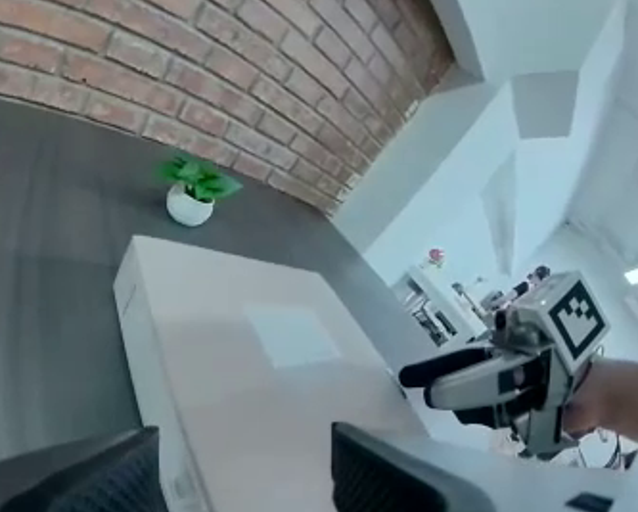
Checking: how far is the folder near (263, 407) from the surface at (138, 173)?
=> Straight line: 40.2 cm.
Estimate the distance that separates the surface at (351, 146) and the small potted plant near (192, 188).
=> Roughly 69.0 cm in a straight line.
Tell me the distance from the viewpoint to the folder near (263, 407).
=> About 15.3 cm from the camera.
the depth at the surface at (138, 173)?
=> 38.4 cm from the camera.
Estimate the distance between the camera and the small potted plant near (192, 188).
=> I'd estimate 32.6 cm.
